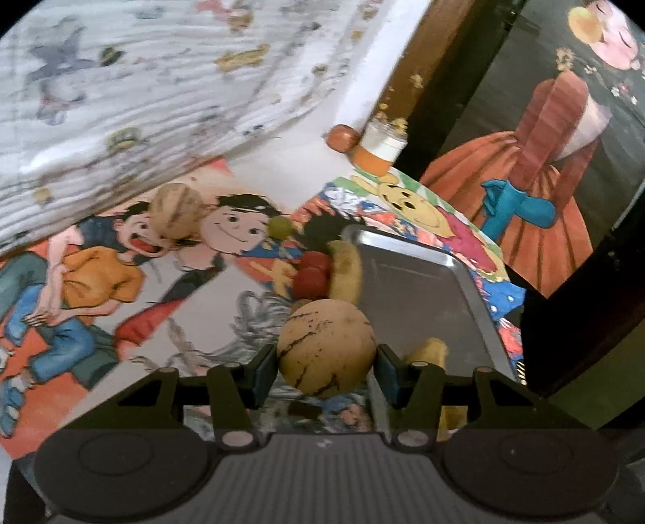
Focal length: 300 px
- Estimate the distance between the camera and the tan round fruit @ (177,214).
- around 226 mm
- Is the small orange fruit @ (342,138) nearer the camera than the small green fruit @ (280,227), or is it the reverse?
- the small green fruit
- What's nearer the camera in this picture, point (508,301) or point (240,41)?
- point (240,41)
- Give me the range from the camera to the orange-and-white jar @ (379,149).
- around 533 mm
- Tell me which of the yellow banana-like fruit @ (346,270) and the metal tray @ (419,282) is more distant from the lens.
- the metal tray
- Let me know the depth of point (367,236).
- around 381 mm
- What is the distance between the camera and point (206,320)?
- around 209 mm
